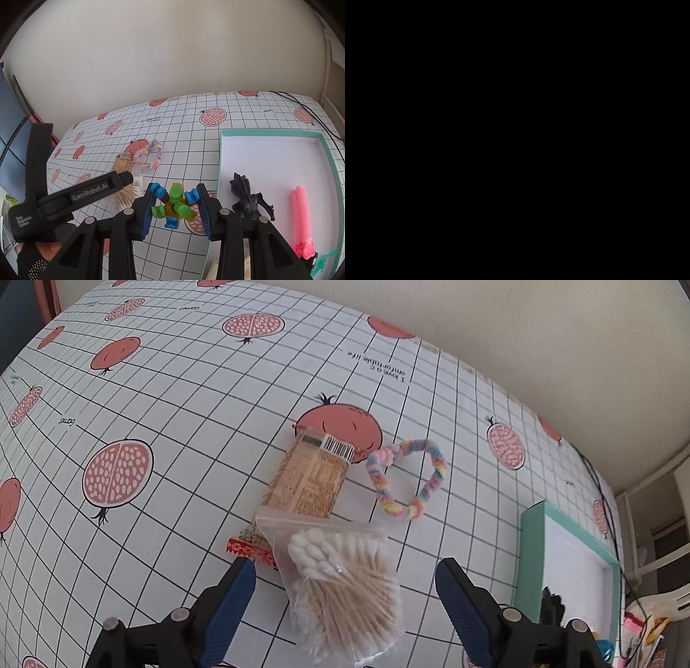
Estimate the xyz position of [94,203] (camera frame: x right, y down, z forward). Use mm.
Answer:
(-182, 116, 243)

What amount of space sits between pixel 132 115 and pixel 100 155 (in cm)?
17.5

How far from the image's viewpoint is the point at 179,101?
0.386 meters

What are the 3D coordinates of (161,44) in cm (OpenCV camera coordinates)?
(-4.2, -34.5, 32.1)

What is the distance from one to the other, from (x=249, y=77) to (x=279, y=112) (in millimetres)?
174

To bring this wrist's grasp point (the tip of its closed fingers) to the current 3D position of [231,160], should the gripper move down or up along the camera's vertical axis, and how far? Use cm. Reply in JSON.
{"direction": "up", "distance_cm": 2.1}

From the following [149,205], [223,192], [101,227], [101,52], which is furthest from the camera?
[101,52]

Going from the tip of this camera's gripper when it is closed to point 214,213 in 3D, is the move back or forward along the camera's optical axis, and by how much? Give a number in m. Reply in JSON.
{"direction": "back", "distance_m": 0.052}

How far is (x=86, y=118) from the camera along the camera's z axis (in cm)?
68.6

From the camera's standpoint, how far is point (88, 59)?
1.262 feet

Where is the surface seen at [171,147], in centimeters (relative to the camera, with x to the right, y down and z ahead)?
(-0.8, -1.0, 27.9)

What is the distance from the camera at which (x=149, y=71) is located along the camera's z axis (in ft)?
1.338

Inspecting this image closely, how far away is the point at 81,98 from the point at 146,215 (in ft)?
2.586

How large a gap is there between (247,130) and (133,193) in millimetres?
222

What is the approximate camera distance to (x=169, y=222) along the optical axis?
97 millimetres

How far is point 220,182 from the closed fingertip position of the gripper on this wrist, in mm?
91

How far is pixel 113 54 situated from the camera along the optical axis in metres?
0.364

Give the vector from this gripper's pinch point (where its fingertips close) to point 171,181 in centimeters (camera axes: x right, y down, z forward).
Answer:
(-0.8, 1.5, 9.9)

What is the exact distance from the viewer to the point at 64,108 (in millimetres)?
665

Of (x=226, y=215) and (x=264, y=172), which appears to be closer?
(x=226, y=215)

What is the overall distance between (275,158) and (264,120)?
108 mm

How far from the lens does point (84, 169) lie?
33.2 centimetres

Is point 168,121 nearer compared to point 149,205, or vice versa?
point 149,205

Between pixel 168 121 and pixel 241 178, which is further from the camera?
pixel 168 121

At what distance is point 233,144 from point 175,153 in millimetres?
115

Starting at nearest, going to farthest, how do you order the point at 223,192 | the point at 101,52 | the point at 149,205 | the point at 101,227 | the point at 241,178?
the point at 101,227
the point at 149,205
the point at 241,178
the point at 223,192
the point at 101,52

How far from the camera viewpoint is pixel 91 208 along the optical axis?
9.30 inches
